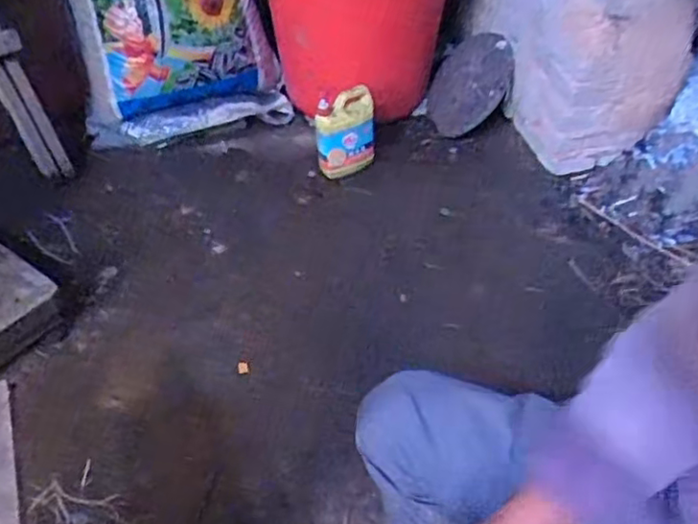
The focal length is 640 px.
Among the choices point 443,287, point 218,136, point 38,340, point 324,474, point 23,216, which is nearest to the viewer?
point 324,474

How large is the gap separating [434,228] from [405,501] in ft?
3.06

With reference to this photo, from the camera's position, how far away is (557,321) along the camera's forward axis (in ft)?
4.32

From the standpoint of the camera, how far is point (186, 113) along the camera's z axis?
1.71 m

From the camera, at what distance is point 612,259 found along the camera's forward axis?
4.563 feet

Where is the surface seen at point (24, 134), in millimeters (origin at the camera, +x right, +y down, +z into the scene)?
(-797, -312, 1582)

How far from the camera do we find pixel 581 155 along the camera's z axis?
151.1cm

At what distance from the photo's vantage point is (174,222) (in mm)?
1620

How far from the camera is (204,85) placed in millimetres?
1686

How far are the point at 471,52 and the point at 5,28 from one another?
3.687ft

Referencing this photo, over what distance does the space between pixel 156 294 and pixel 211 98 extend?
56.3 cm

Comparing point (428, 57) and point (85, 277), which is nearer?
point (85, 277)

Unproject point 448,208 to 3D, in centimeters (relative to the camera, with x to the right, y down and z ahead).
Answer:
(24.2, -13.0, 156.8)

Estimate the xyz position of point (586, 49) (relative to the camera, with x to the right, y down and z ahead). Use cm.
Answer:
(47.3, -42.3, 128.3)

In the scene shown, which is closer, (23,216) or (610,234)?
(610,234)

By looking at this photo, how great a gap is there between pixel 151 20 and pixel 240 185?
0.48 m

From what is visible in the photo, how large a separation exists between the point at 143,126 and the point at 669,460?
154.0 cm

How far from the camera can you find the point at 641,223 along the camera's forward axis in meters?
1.42

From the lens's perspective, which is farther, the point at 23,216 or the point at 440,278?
the point at 23,216

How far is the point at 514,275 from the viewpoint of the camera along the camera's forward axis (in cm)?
139.9

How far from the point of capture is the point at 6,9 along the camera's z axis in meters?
1.52

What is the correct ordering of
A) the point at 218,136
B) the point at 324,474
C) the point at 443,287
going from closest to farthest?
the point at 324,474, the point at 443,287, the point at 218,136

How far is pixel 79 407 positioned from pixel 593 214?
117.0 centimetres
